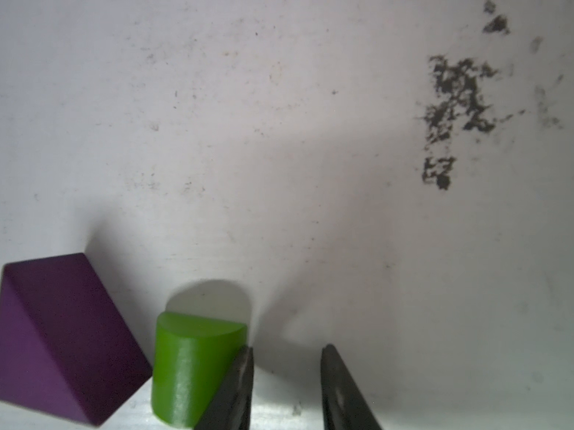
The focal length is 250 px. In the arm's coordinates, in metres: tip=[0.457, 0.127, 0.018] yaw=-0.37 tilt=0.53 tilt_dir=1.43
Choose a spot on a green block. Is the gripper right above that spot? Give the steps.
Green block: at (190, 366)
Going straight down, the gripper lands at: (289, 354)
Offset right in the image: about -0.034 m
Offset up in the image: about 0.001 m
Image right, in the arm's axes = (cos(yaw), sin(yaw)) = (cos(-0.37), sin(-0.37)) = (0.932, -0.362)
Image up, in the arm's axes = (-sin(yaw), cos(yaw)) = (0.362, 0.932)
Move = offset right * image right + offset up * image up = -0.034 * (0.932, -0.362) + 0.001 * (0.362, 0.932) = (-0.031, 0.013) m
Goal = tip + move = (0.457, 0.127) + (-0.031, 0.013) = (0.426, 0.140) m
Length of the move = sqrt((-0.031)^2 + 0.013^2) = 0.034 m
Lined up (within 0.02 m)? 0.034 >= 0.02, so no
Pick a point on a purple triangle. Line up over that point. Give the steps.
Purple triangle: at (61, 335)
Going straight down, the gripper lands at: (289, 354)
Offset right in the image: about -0.075 m
Offset up in the image: about 0.013 m
Image right, in the arm's axes = (cos(yaw), sin(yaw)) = (cos(-0.37), sin(-0.37)) = (0.932, -0.362)
Image up, in the arm's axes = (-sin(yaw), cos(yaw)) = (0.362, 0.932)
Move = offset right * image right + offset up * image up = -0.075 * (0.932, -0.362) + 0.013 * (0.362, 0.932) = (-0.065, 0.039) m
Goal = tip + move = (0.457, 0.127) + (-0.065, 0.039) = (0.392, 0.166) m
Length of the move = sqrt((-0.065)^2 + 0.039^2) = 0.076 m
Lined up before moving (within 0.02 m)? 0.076 >= 0.02, so no
